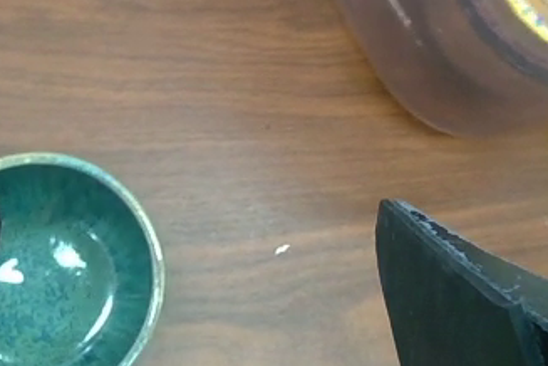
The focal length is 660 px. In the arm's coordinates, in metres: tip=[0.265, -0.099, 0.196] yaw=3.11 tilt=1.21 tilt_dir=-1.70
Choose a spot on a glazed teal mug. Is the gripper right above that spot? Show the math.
Glazed teal mug: at (77, 286)
Going straight down, the gripper lands at: (108, 284)
Gap right in the picture: about -0.014 m
Gap up in the picture: about -0.001 m
Picture right, in the arm's axes = (cos(yaw), sin(yaw)) = (cos(3.11), sin(3.11)) = (-1.000, 0.032)
Picture up, in the arm's axes = (-sin(yaw), cos(yaw)) = (-0.032, -1.000)
Move = gap right * picture right + gap up * picture up = -0.014 * (-1.000, 0.032) + (-0.001) * (-0.032, -1.000) = (0.014, 0.001) m
Goal = tip + move = (0.265, -0.099) + (0.014, 0.001) = (0.279, -0.098) m
Length of the move = sqrt(0.014^2 + 0.001^2) = 0.014 m
Lined up (within 0.02 m)? 0.014 < 0.02, so yes
